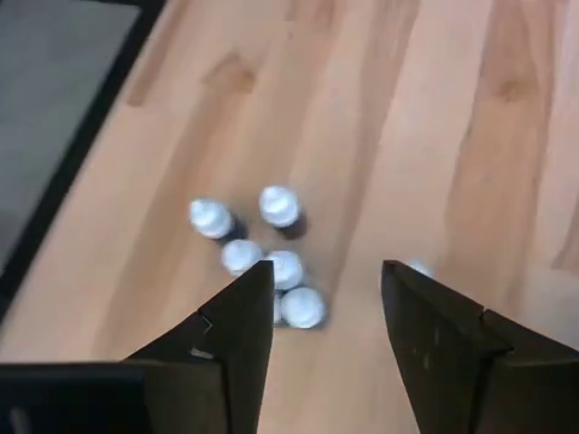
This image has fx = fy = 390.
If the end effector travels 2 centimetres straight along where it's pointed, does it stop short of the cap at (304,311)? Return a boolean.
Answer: true
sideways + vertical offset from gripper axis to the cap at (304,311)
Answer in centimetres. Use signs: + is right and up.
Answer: [-0.8, -4.1]
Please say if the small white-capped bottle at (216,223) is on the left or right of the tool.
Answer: left
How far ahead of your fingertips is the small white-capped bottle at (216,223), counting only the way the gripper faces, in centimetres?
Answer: 8.3
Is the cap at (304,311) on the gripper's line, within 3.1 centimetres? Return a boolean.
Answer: false
